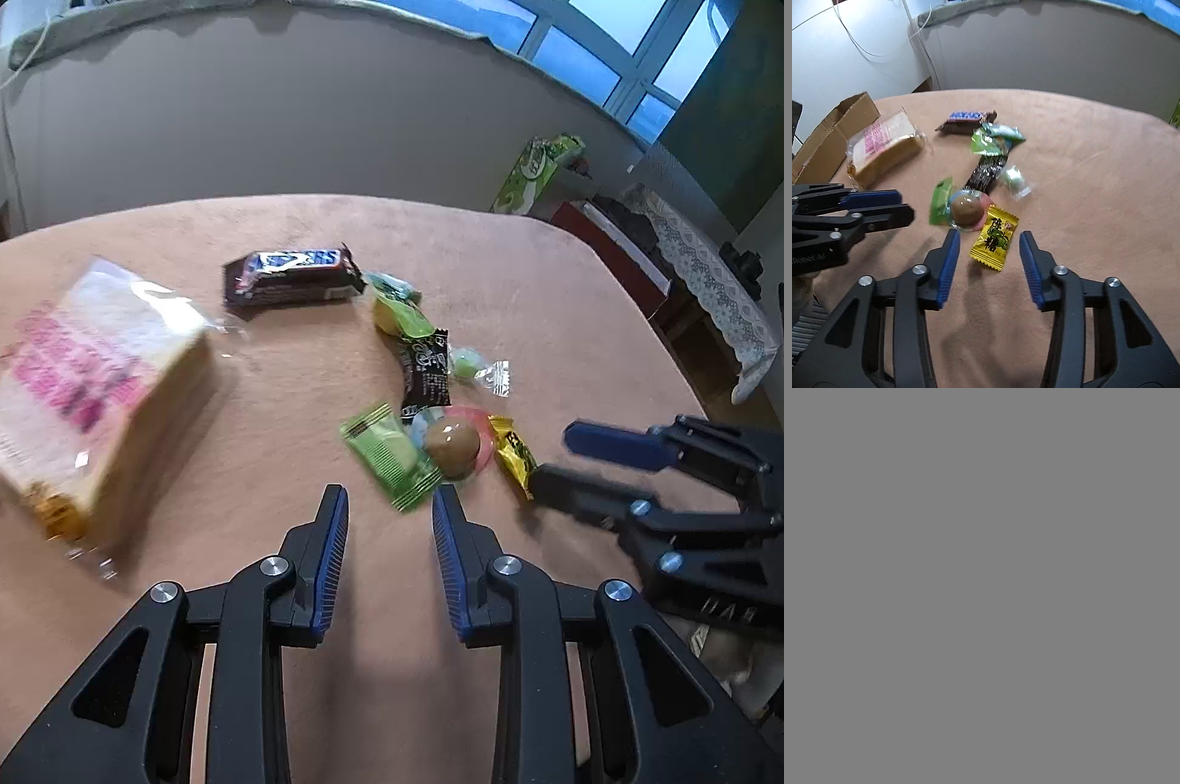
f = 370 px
What is the direct line distance between the green packet at pixel (392, 454) and the green carton at pixel (535, 168)?
[A] 3.921 meters
[B] 0.393 meters
[C] 1.821 meters
[D] 0.845 meters
=> D
How far is the green packet at pixel (392, 454) from me, looking through this camera?
[A] 0.156 meters
[B] 0.087 meters
[C] 0.048 meters
[D] 0.027 meters
=> A
how much further is the yellow candy packet at pixel (512, 452) than the bagged bread loaf at pixel (96, 392) from the cam
[A] 0.114 meters
[B] 0.070 meters
=> B
please estimate depth for the brown jelly cup at pixel (451, 447)
[A] 0.506 meters
[B] 0.287 meters
[C] 0.163 meters
=> C
